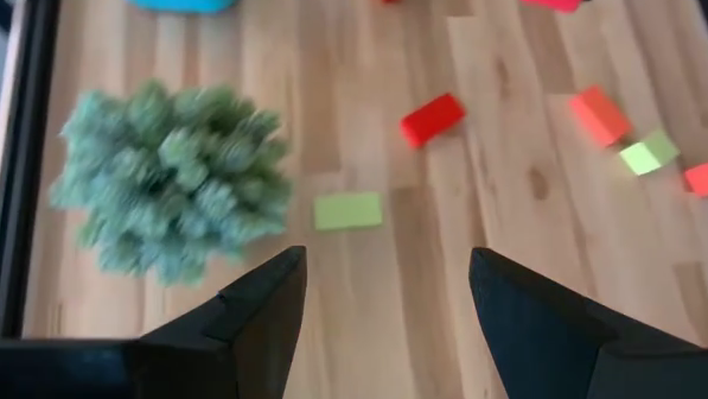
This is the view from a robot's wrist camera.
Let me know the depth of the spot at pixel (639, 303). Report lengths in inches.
Close to 14.0 in.
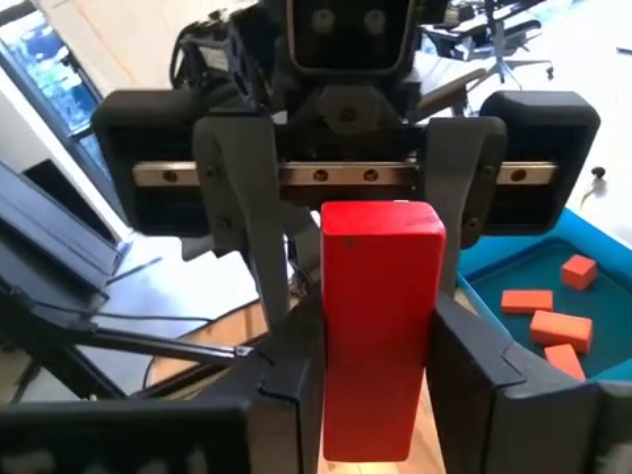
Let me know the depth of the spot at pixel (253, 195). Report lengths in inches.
Close to 5.6 in.
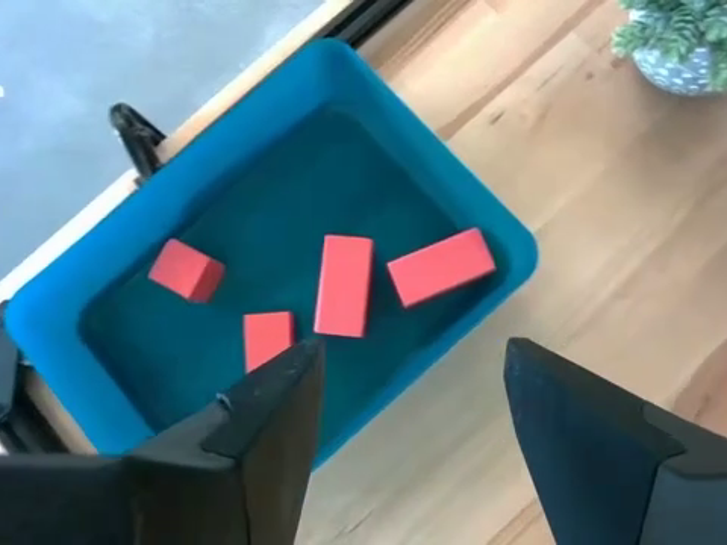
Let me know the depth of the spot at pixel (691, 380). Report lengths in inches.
Close to 12.2 in.
